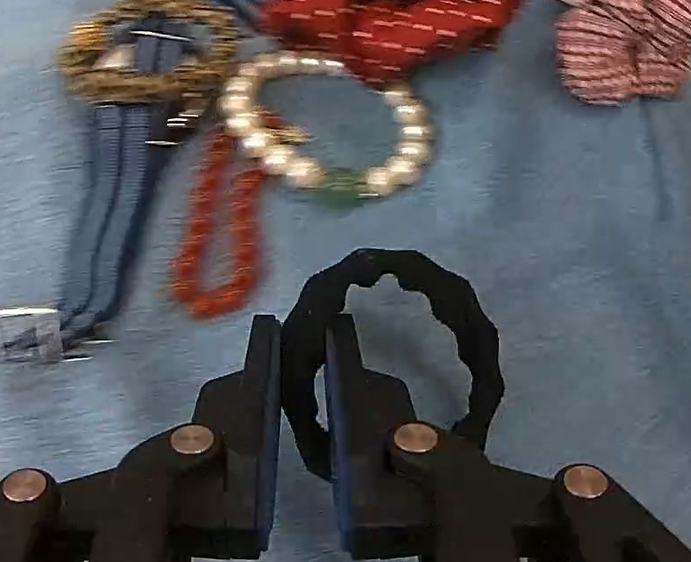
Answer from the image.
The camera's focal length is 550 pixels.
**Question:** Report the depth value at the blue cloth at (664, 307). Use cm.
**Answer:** 15.8 cm

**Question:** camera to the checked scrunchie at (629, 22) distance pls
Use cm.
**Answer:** 17.3 cm

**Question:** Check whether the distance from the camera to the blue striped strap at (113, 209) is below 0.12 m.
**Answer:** no

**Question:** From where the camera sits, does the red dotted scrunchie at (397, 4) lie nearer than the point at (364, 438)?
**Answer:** no

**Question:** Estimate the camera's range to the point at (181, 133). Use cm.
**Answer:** 17.2 cm

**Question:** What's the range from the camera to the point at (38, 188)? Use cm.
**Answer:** 15.7 cm

